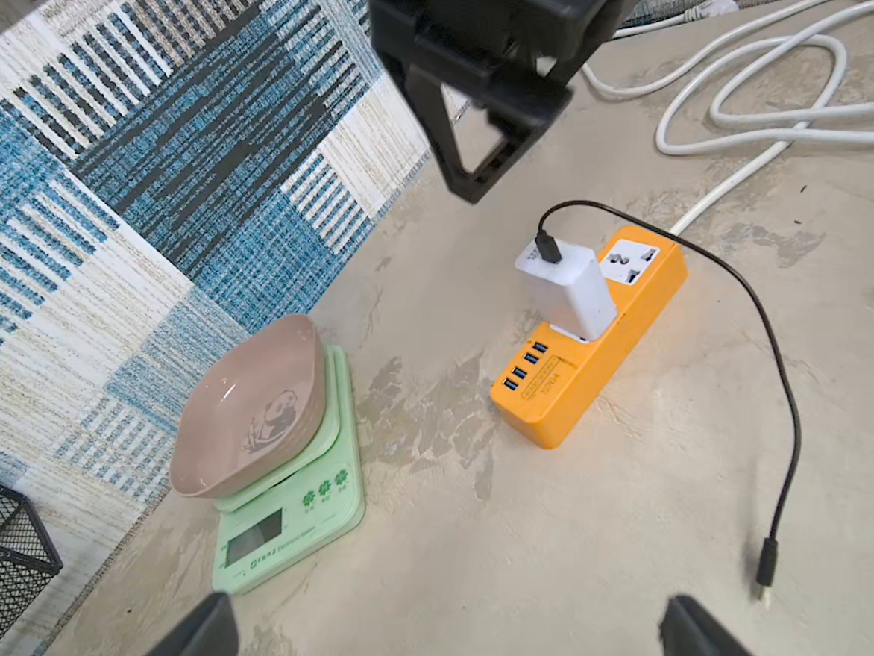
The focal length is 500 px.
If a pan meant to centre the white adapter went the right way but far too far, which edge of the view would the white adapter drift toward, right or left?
Left.
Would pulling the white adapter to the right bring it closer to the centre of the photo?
No.
